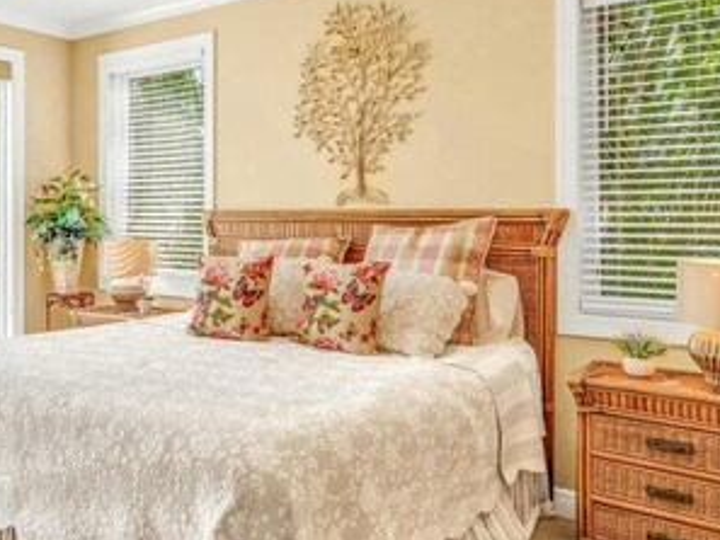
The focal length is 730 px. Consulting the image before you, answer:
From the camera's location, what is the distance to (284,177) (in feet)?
14.2

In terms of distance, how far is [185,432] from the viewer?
1.96 metres

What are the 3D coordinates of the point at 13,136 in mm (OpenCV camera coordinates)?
(-2462, -944, 4773)

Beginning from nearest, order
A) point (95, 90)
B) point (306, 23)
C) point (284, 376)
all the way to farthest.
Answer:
point (284, 376), point (306, 23), point (95, 90)

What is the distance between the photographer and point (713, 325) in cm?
279

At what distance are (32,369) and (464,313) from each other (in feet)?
6.09

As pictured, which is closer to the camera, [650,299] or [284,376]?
[284,376]

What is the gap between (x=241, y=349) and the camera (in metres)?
2.99

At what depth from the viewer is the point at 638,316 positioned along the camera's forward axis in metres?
3.48

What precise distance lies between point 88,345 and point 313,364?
3.11 ft

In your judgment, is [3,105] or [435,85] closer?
[435,85]

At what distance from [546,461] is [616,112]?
1617 millimetres

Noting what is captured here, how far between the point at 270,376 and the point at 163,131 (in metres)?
2.89

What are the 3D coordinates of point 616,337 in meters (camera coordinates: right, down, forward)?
(1.08, 0.28, 3.49)

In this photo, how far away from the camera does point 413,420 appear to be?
235 cm

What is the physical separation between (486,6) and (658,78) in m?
0.85

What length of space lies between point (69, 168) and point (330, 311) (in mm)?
3180

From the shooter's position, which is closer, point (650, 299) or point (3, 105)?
point (650, 299)

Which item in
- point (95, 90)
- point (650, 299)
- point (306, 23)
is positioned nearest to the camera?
point (650, 299)

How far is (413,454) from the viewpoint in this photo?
2.31 metres

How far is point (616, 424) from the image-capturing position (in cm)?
301

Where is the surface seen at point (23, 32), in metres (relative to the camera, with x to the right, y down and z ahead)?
(-2.43, -1.72, 4.81)

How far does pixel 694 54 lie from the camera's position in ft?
11.0
